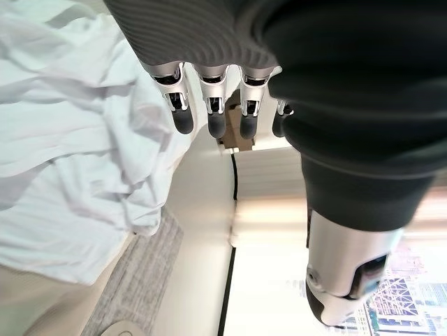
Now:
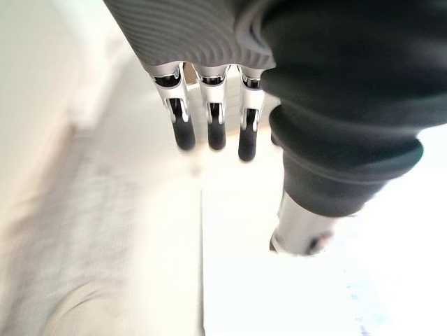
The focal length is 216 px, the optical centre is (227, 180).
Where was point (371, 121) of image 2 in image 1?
on the gripper
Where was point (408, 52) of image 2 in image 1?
on the gripper
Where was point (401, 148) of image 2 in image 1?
on the gripper
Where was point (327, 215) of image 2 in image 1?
on the gripper
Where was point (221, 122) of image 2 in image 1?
moved
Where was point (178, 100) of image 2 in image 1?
on the gripper
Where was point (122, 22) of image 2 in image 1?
on the gripper
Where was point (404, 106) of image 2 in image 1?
on the gripper
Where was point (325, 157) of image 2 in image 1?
on the gripper
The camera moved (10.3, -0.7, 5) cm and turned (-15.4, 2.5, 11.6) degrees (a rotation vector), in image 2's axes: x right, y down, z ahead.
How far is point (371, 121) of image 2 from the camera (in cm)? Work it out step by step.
Same point in image 1: it moves with the camera, so can't triangulate
Estimated depth ~ 4.8 cm
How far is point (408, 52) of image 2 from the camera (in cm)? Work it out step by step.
Same point in image 1: it moves with the camera, so can't triangulate
Estimated depth ~ 3.8 cm
